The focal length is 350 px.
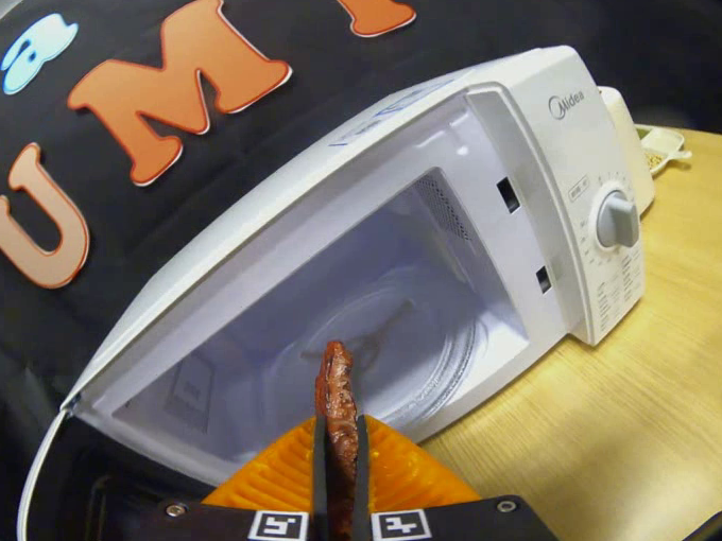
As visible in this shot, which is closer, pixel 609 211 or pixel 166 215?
pixel 609 211

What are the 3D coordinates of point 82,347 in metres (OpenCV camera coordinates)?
(-0.690, 0.217, 0.641)

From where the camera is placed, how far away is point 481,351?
0.281 meters

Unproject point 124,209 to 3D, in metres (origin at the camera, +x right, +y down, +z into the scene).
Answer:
(-0.453, -0.141, 0.552)

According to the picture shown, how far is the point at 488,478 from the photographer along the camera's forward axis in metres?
0.216

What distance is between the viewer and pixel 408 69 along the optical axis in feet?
1.881

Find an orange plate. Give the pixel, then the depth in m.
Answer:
(275, 482), 0.083 m

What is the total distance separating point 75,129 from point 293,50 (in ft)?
1.501

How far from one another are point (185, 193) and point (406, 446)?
623mm

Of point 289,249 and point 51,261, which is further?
point 51,261

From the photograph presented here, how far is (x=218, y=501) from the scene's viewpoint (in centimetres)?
6.8

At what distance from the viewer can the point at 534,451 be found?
8.42 inches

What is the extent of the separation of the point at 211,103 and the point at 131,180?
8.87 inches

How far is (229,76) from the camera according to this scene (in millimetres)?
501

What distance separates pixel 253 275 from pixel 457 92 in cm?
15.2

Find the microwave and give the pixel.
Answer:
[391,233]

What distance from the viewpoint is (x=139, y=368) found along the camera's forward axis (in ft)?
0.522

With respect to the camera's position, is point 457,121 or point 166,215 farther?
point 166,215

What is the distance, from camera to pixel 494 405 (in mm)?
273
